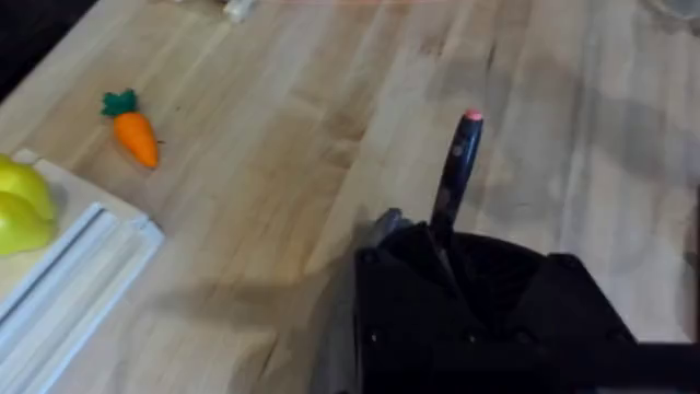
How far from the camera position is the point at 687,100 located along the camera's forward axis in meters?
0.47

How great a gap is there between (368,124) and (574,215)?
0.752 ft

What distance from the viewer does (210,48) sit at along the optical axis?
404 mm

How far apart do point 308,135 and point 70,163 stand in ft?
0.69

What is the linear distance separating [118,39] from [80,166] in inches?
5.45

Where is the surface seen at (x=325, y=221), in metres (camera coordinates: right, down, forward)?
(-0.020, 0.019, 0.362)

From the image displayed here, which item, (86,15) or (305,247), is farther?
(86,15)

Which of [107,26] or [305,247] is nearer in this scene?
[305,247]

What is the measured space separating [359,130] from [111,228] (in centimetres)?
23.1

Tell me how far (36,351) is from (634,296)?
0.51 metres

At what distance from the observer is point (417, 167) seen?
0.39 meters

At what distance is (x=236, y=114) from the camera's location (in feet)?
1.26

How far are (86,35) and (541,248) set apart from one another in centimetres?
49.2

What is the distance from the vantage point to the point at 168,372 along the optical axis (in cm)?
30.4

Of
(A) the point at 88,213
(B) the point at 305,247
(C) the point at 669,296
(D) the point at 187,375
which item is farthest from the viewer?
(C) the point at 669,296

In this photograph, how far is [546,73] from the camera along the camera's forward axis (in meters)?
0.45

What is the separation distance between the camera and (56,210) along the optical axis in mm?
272

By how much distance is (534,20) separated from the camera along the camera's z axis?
475mm

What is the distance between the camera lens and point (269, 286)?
1.105 feet

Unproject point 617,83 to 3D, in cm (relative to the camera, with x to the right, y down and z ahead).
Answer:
(31.6, -13.7, 46.5)

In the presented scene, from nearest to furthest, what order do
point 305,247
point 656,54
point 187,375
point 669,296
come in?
point 187,375 < point 305,247 < point 669,296 < point 656,54

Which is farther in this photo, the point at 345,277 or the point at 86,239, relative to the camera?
the point at 345,277

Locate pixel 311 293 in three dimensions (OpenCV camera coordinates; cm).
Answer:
(-3.0, 7.9, 34.0)
